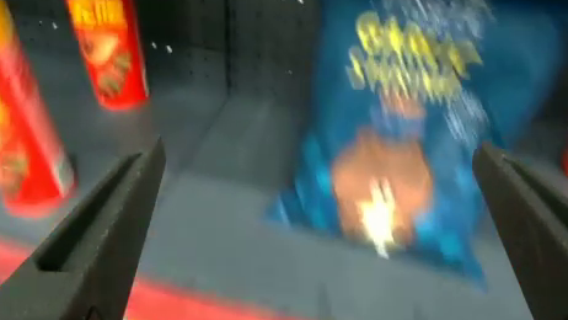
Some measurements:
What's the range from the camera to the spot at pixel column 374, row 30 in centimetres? 30.5cm
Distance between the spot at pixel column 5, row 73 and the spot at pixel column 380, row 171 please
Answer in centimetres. 29.5cm
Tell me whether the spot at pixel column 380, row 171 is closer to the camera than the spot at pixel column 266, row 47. Yep
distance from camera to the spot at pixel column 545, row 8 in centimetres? 30.9cm
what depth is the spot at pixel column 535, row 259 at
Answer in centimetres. 9.0cm
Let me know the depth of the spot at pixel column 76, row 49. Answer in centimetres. 56.6cm
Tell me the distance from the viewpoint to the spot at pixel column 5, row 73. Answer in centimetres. 29.5cm
